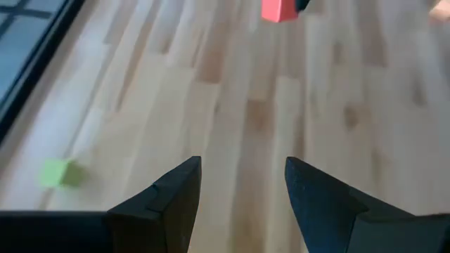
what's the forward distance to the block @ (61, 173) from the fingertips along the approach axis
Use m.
0.13 meters

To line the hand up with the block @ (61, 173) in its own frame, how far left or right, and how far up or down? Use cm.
20 centimeters to the left, 8 centimeters down

